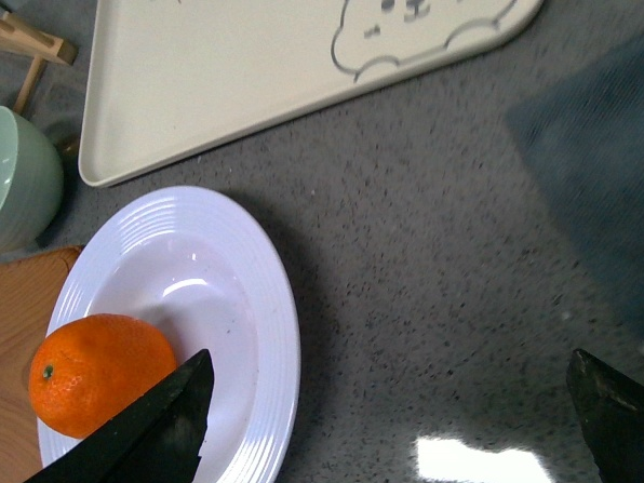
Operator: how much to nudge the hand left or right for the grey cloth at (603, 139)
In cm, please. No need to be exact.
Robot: Right 10 cm
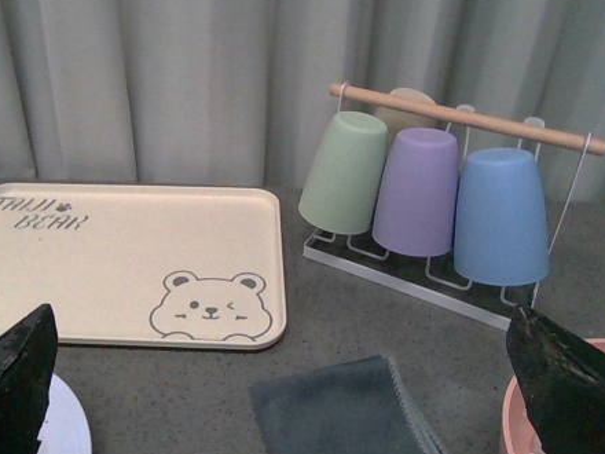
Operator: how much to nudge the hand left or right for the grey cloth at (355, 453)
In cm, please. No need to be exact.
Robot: Right 8 cm
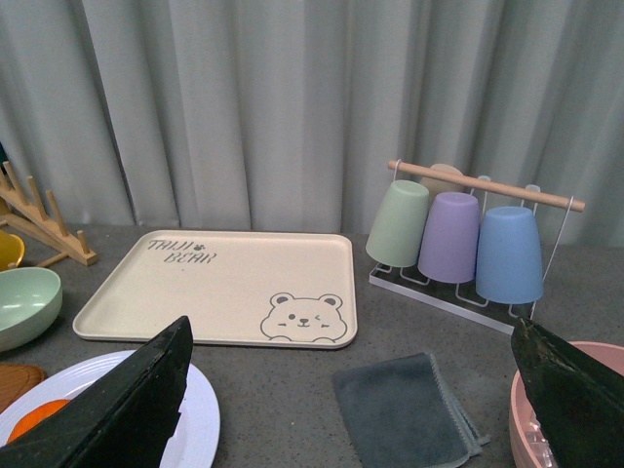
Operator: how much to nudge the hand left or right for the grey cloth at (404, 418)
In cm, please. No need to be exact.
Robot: Right 8 cm
